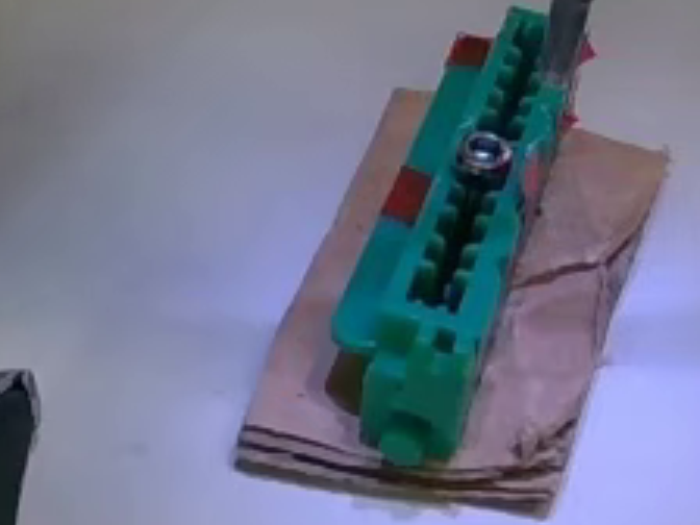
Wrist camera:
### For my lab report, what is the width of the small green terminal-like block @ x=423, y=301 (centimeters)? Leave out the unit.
1.2

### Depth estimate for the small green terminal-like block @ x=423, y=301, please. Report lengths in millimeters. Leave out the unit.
96

